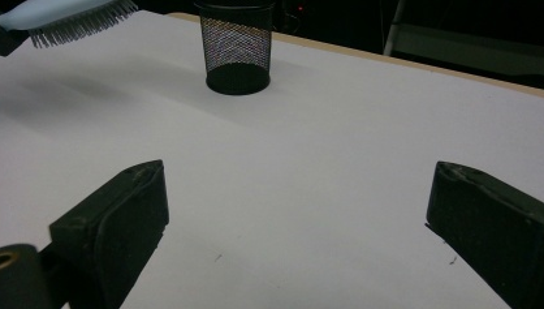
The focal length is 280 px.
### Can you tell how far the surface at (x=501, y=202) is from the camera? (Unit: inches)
About 2.6 inches.

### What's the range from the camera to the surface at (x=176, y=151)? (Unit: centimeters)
About 25.9 centimeters.

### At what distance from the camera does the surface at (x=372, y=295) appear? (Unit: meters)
About 0.164 meters.

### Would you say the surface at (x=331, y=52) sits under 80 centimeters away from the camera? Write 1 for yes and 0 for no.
1

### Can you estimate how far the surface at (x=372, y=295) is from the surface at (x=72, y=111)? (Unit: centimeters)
About 33.4 centimeters.

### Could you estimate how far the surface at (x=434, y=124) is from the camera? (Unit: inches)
About 11.9 inches.

